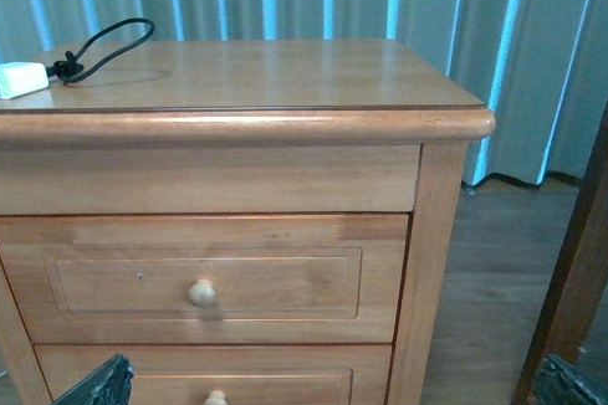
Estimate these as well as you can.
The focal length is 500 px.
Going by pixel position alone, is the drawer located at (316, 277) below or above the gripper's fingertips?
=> above
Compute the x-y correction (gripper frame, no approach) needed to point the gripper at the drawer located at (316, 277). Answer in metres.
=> right: 0.023, then down: 0.184
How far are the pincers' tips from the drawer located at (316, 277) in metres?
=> 0.371
